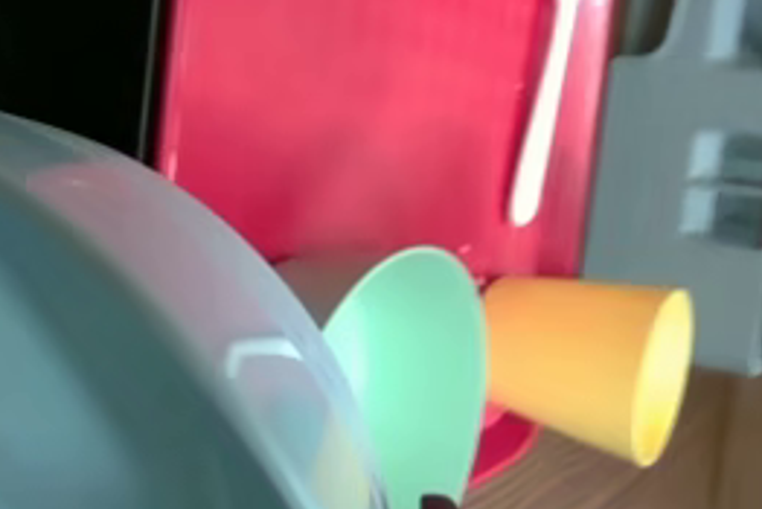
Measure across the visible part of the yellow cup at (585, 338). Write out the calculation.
Actual span ≈ 6.4 cm
Opposite edges: (577, 437), (591, 283)
Span in the image = √((591 − 577)² + (437 − 283)²) = 155 px
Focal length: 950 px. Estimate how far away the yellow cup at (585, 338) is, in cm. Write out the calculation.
Depth = focal length × actual span / span in the image = 950 × 6.4 / 155 = 39.2 cm
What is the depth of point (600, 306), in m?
0.390
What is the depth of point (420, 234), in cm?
37.0
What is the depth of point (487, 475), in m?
0.440
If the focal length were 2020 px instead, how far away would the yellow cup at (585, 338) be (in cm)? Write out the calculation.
Depth = focal length × actual span / span in the image = 2020 × 6.4 / 155 = 83.4 cm
